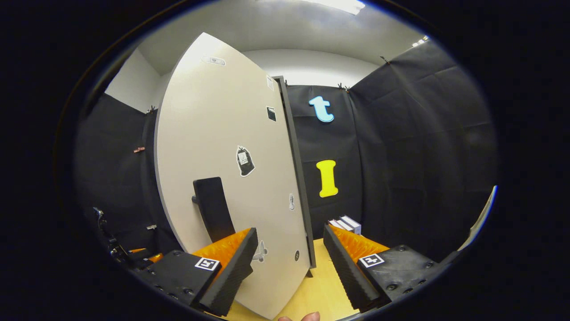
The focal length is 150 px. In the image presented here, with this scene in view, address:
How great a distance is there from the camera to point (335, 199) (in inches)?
37.69

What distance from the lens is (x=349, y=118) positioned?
3.387ft

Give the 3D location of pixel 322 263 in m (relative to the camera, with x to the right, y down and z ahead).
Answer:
(0.171, 0.528, 0.491)

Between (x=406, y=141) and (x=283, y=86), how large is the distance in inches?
28.70

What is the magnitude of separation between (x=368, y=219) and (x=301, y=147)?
832mm

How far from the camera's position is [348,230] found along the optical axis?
0.471 metres

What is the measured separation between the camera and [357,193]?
38.67 inches

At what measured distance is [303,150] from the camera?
948mm

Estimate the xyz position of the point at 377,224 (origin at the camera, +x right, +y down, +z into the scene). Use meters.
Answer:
(0.686, 0.517, 0.815)

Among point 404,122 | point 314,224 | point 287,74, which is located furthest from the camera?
point 287,74

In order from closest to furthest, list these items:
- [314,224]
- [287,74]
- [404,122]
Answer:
[404,122] → [314,224] → [287,74]

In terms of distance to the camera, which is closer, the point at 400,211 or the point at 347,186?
the point at 400,211

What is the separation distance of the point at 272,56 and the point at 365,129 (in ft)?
4.120

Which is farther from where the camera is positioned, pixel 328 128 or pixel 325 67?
pixel 325 67

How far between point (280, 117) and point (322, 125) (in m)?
0.713

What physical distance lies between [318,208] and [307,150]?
18.32 inches

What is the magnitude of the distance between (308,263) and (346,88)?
1.456 meters

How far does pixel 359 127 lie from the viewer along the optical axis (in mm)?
1005

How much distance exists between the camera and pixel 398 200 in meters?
0.657

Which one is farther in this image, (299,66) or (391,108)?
(299,66)

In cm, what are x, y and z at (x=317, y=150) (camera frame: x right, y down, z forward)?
(21.7, -10.4, 96.3)

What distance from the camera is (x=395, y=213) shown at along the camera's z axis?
0.668m

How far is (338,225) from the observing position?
54.6cm
